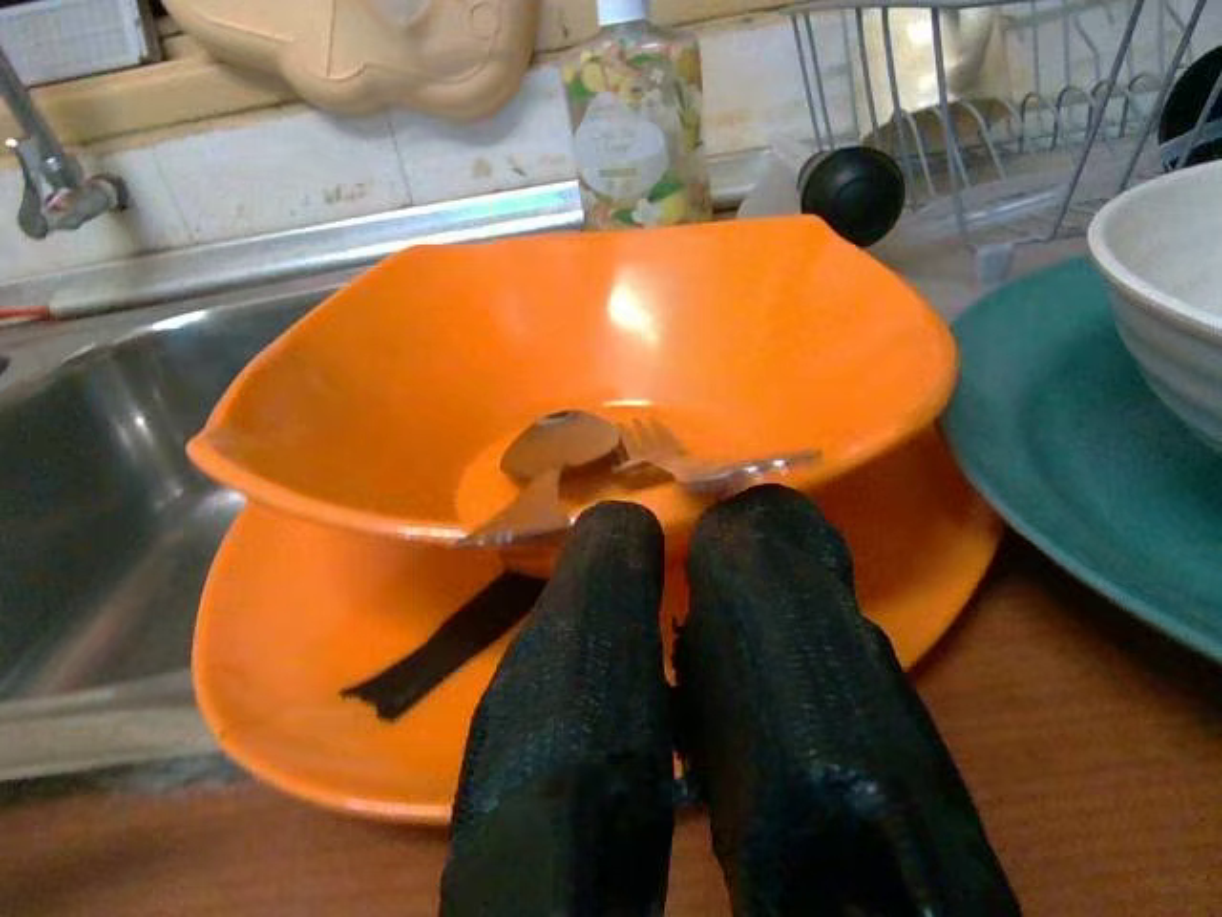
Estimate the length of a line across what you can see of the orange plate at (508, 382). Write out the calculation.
Physical size ≈ 18.2 cm
Endpoints: (204, 429), (938, 317)
Size in the image = √((938 - 204)² + (429 - 317)²) = 742 px
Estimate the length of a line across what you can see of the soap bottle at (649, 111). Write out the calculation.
Physical size ≈ 7.6 cm
Endpoints: (571, 118), (698, 107)
Size in the image = √((698 - 571)² + (118 - 107)²) = 127 px
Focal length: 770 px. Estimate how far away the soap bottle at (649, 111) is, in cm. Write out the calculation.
Depth = focal length × physical size / size in the image = 770 × 7.6 / 127 = 46.1 cm
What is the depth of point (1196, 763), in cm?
14.6
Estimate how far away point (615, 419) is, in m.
0.270
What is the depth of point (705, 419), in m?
0.263
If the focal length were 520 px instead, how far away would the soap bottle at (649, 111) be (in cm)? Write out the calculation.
Depth = focal length × physical size / size in the image = 520 × 7.6 / 127 = 31.1 cm
